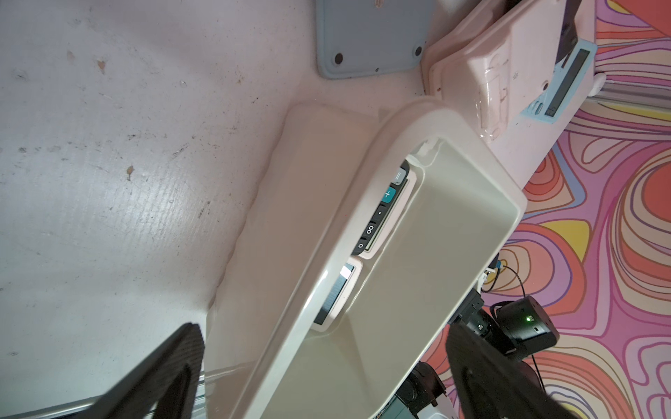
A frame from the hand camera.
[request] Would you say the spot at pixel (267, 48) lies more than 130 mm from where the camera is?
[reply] yes
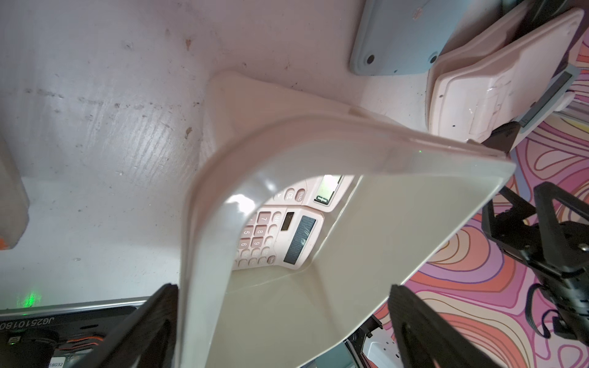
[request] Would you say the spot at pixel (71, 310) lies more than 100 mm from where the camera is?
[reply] yes
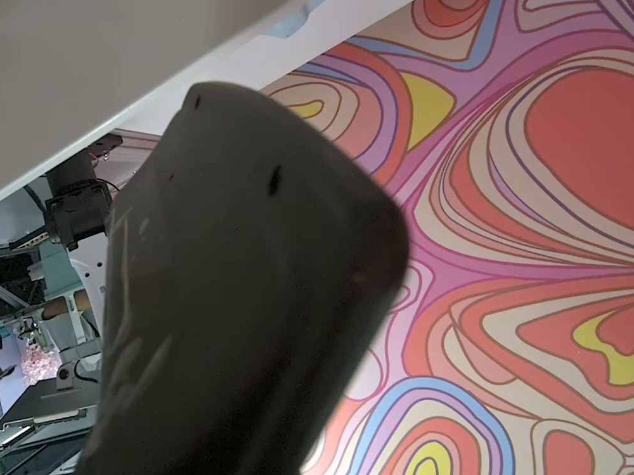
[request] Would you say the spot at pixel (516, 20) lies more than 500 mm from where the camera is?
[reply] yes
